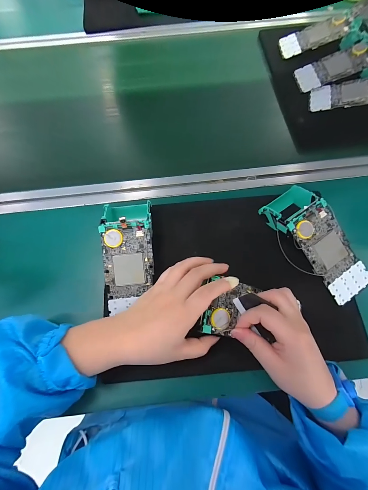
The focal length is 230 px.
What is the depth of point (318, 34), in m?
0.471
